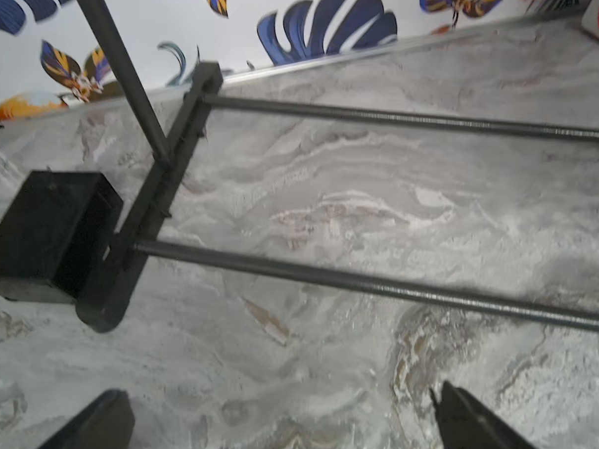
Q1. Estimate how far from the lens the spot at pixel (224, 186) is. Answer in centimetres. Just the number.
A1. 33.2

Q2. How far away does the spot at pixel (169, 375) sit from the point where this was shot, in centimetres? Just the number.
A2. 24.1

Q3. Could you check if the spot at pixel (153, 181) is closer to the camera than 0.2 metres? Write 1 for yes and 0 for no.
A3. 0

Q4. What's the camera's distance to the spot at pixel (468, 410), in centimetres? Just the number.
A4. 8.4

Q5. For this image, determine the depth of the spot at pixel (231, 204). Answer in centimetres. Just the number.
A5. 31.9

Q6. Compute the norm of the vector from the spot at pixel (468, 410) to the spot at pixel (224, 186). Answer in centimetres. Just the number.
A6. 28.5

